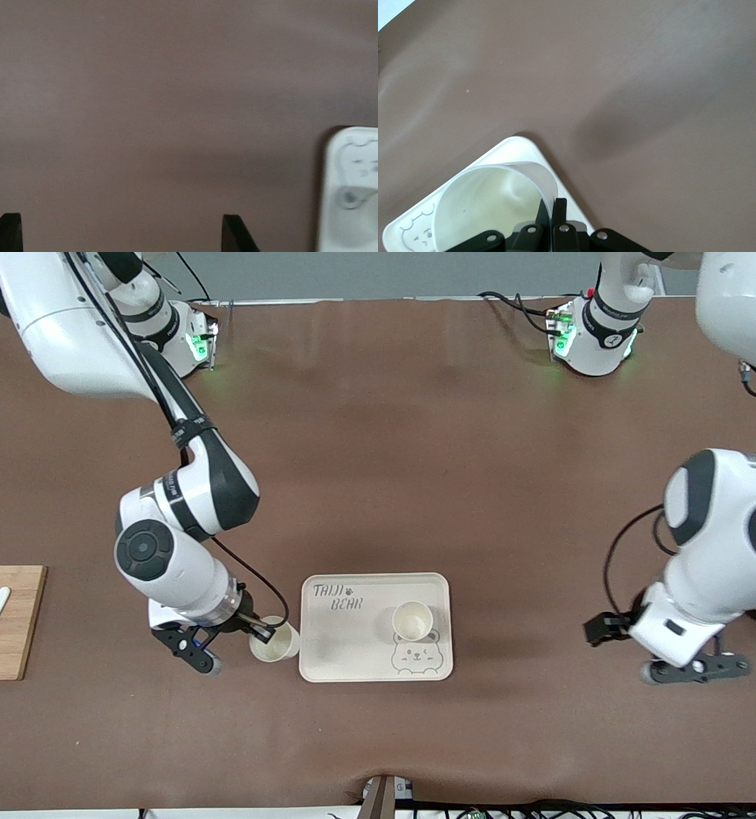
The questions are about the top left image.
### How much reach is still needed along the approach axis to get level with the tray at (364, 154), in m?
Approximately 0.246 m.

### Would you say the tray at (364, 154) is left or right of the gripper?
Right, that's it.

